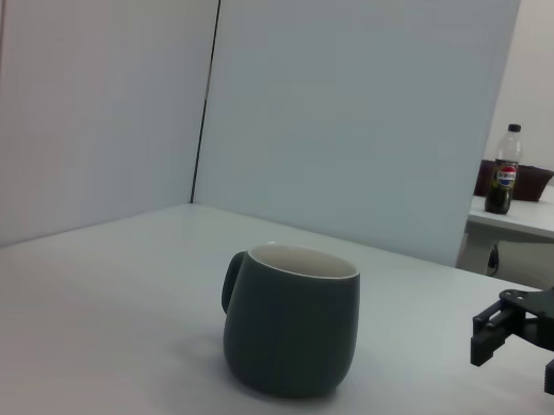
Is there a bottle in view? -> yes
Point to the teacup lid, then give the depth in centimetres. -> no teacup lid in this image
